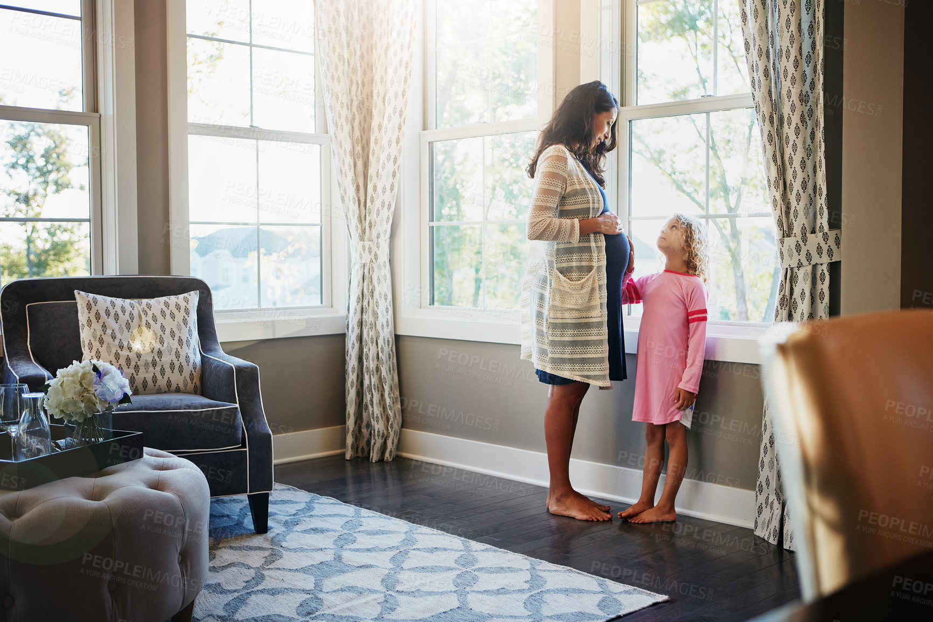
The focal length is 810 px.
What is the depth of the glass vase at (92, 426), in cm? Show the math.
Opposite edges: (67, 448), (112, 435)
True span ≈ 13.7 cm
Span in the image = √((112 − 67)² + (448 − 435)²) = 47 px
Distance = focal length × true span ÷ span in the image = 810 × 13.7 ÷ 47 = 236.1 cm
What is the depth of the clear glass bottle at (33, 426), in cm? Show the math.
Opposite edges: (29, 392), (34, 458)
True span ≈ 18.3 cm
Span in the image = √((34 − 29)² + (458 − 392)²) = 66 px
Distance = focal length × true span ÷ span in the image = 810 × 18.3 ÷ 66 = 224.6 cm
